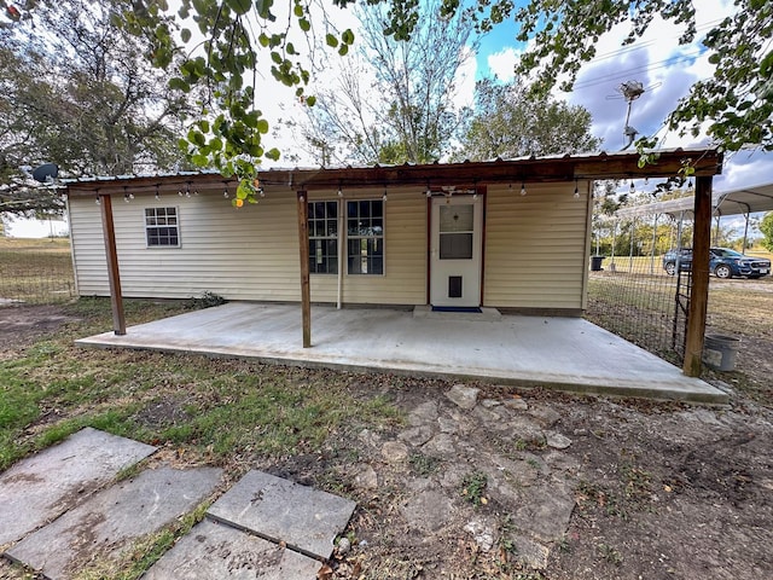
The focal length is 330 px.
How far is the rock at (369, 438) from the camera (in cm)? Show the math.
Opposite edges: (360, 431), (379, 445)
Actual span ≈ 17.0 cm
Span in pixels = √((379 - 360)² + (445 - 431)²) = 24 px
Depth = focal length × actual span / span in pixels = 330 × 17.0 / 24 = 233.8 cm
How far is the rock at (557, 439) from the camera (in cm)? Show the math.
Opposite edges: (545, 436), (571, 445)
Actual span ≈ 19.2 cm
Span in pixels = √((571 - 545)² + (445 - 436)²) = 28 px
Depth = focal length × actual span / span in pixels = 330 × 19.2 / 28 = 226.3 cm
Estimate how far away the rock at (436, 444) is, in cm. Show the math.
Opposite edges: (421, 449), (455, 449)
Actual span ≈ 23.9 cm
Span in pixels = 455 - 421 = 34 px
Depth = focal length × actual span / span in pixels = 330 × 23.9 / 34 = 232.0 cm
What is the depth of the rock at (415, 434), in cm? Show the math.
Opposite edges: (397, 437), (433, 431)
Actual span ≈ 26.3 cm
Span in pixels = √((433 - 397)² + (437 - 431)²) = 36 px
Depth = focal length × actual span / span in pixels = 330 × 26.3 / 36 = 241.1 cm
